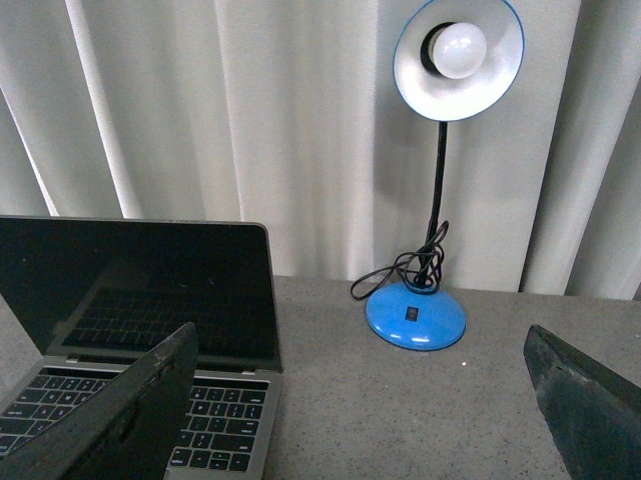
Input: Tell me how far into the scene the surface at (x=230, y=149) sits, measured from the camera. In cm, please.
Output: 59.3 cm or so.
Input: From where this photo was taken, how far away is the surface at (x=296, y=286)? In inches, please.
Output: Depth: 25.5 in.
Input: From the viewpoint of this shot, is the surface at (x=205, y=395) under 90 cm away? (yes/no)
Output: Yes
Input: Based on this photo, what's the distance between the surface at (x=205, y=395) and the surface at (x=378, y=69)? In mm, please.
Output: I'd say 433 mm.
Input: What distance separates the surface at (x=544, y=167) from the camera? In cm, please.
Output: Close to 51.8 cm.
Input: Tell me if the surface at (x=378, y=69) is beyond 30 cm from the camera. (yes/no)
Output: Yes
